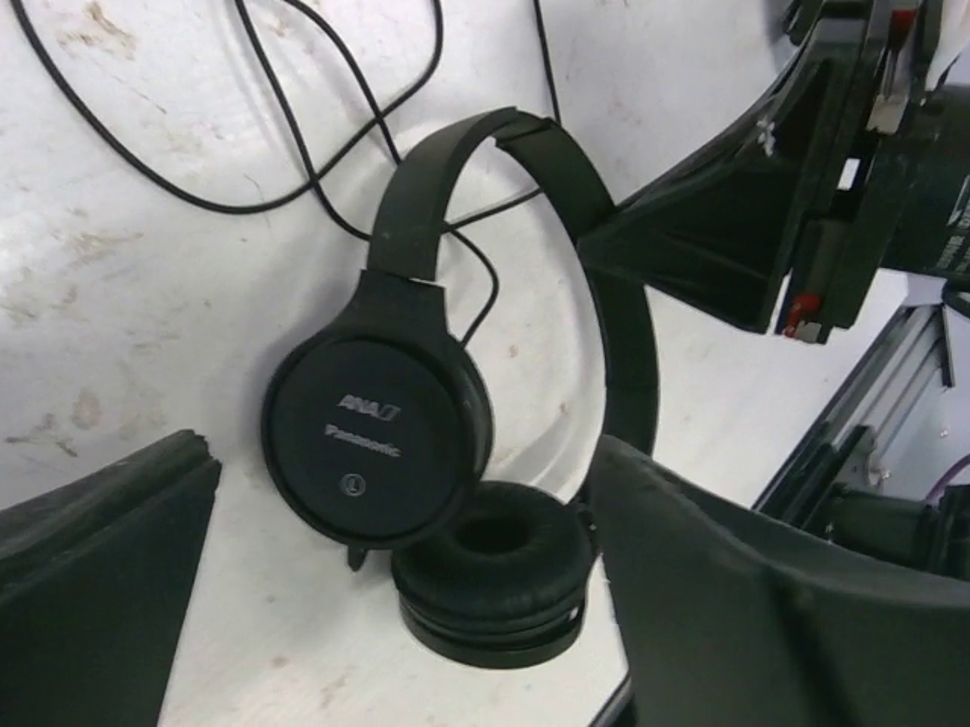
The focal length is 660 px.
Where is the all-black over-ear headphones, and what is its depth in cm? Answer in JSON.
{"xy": [376, 409], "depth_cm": 18.5}
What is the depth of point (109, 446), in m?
0.188
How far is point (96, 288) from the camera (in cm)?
18.4
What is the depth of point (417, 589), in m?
0.210
